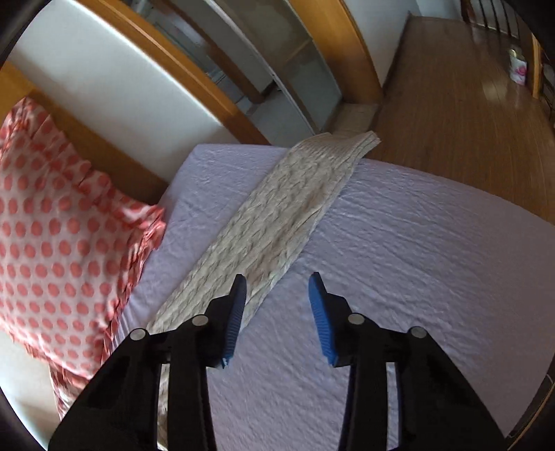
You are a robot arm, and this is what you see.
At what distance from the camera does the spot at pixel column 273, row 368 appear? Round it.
0.14 meters
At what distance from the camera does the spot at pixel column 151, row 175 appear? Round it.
0.39 meters
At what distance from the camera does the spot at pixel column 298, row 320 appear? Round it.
0.15 meters
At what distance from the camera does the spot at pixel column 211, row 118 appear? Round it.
0.45 meters
